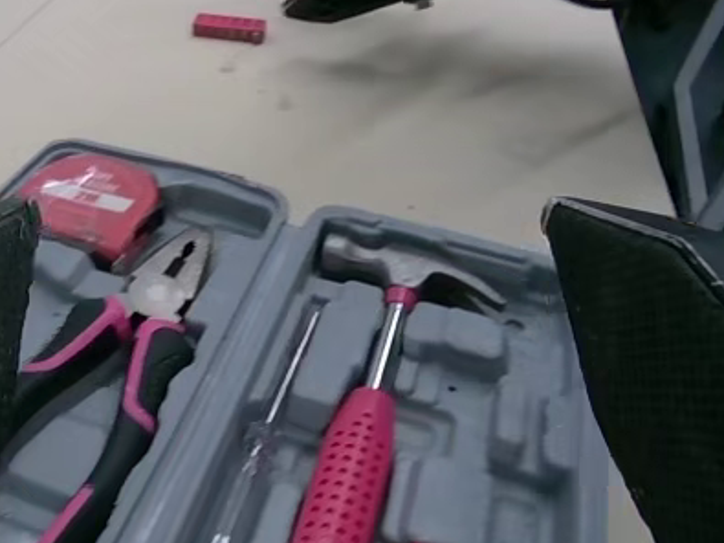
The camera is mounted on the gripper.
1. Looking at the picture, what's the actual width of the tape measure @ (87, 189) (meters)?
0.056 m
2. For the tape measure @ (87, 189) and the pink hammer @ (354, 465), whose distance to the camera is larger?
The tape measure
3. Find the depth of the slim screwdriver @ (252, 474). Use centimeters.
21.9 cm
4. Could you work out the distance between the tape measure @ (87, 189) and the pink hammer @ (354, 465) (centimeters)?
16.0 cm
